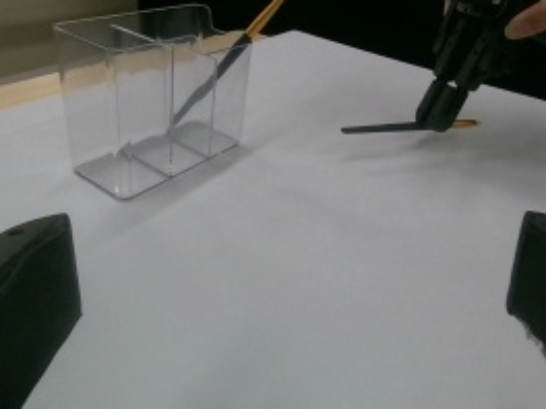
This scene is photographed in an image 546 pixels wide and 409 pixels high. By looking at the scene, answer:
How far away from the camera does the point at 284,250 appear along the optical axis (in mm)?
273

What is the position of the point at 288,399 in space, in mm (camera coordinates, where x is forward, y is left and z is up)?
(193, -6, -84)

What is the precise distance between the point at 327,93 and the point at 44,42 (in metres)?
1.38

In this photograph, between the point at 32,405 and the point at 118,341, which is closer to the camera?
the point at 32,405

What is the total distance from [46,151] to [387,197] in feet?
0.85

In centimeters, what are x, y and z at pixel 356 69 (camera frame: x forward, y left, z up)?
(58.1, -10.6, 17.4)

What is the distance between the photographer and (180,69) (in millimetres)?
279

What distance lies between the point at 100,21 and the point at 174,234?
0.481 ft

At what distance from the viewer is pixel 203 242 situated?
0.27 metres

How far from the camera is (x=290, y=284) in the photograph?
0.25 m

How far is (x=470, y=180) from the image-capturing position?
37.6 cm

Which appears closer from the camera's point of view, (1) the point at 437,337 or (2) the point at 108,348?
(2) the point at 108,348

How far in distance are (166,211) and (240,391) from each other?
5.28 inches

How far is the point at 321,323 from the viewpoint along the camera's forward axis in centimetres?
23.1

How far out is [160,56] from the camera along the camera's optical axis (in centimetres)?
26.0

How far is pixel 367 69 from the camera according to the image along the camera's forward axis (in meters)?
0.59

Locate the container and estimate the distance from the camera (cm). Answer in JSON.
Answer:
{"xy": [120, 108], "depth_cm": 25.6}

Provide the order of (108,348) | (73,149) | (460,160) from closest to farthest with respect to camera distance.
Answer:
(108,348), (73,149), (460,160)
